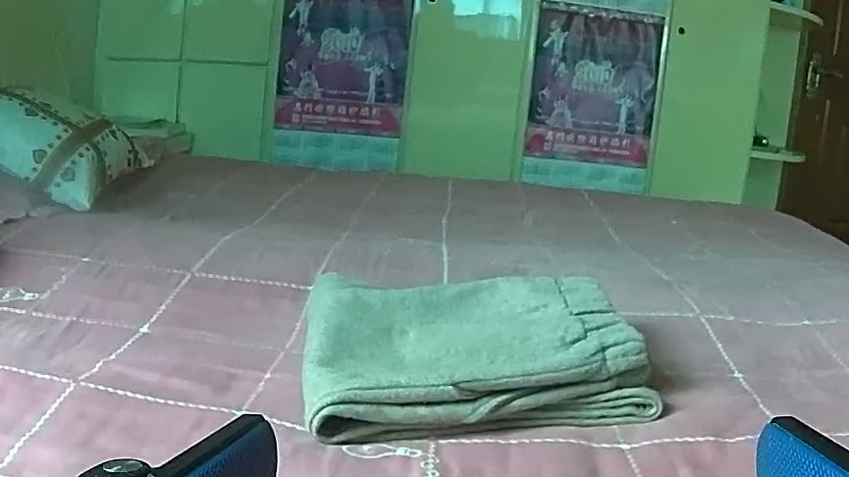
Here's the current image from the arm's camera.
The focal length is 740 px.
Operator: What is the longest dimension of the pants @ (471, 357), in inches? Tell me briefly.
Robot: Looks like 12.5 inches.
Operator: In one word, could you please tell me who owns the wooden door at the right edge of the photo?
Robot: Unknown
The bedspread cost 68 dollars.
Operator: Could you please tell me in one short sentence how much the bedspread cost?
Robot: The bedspread cost 68 dollars.
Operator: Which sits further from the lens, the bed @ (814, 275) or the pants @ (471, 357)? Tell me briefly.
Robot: Farther: the bed
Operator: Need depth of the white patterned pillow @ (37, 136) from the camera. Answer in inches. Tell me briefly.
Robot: Around 40.6 inches.
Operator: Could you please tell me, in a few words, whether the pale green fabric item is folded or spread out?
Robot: It is folded.
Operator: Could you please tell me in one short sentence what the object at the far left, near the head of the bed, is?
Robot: It is a pillow with a decorative pattern.
